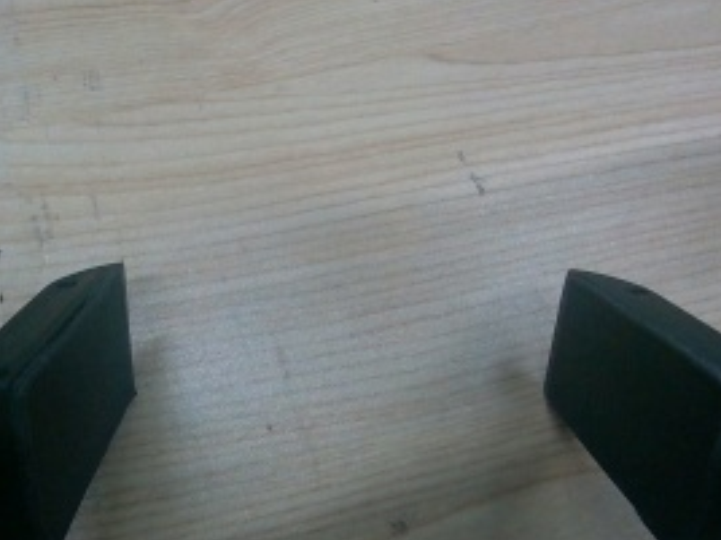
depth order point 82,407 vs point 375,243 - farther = point 375,243
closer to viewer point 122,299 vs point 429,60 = point 122,299
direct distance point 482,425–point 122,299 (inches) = 2.6
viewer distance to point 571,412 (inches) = 3.8
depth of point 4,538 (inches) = 2.3
